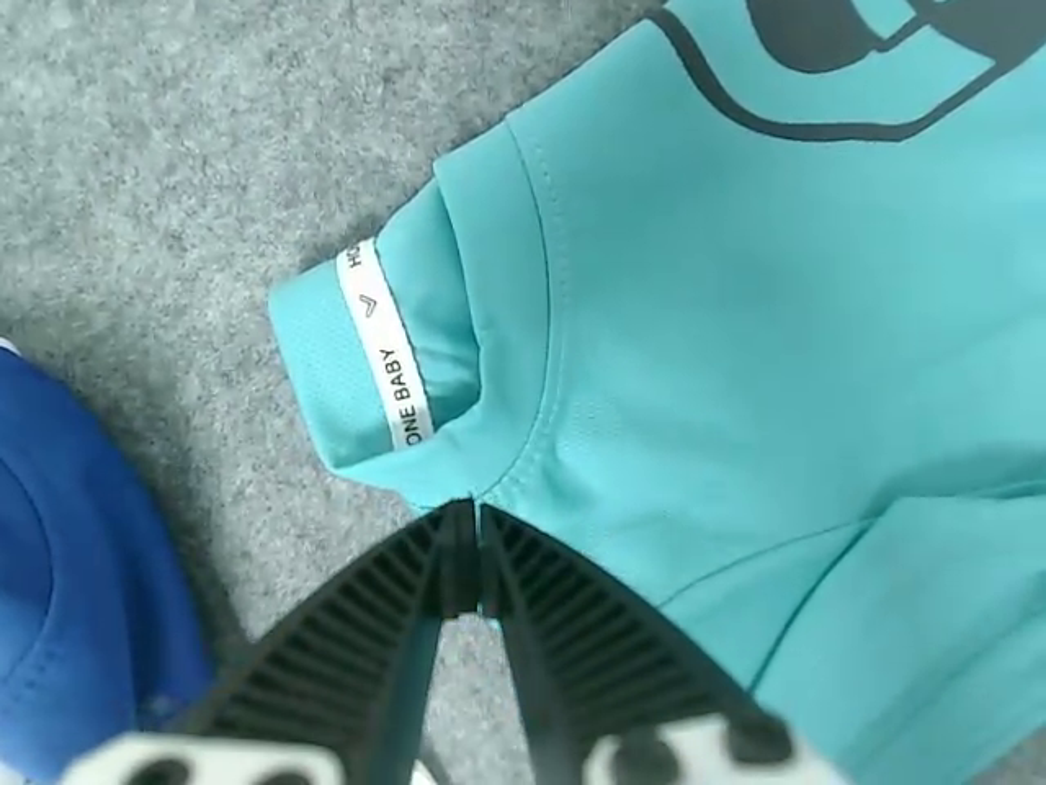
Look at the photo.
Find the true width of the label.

0.010m.

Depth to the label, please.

0.173m.

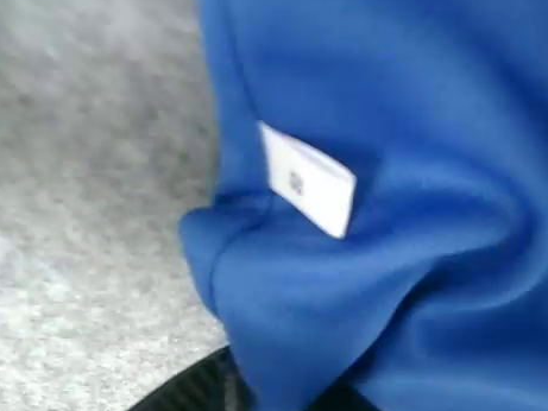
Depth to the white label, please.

0.087m.

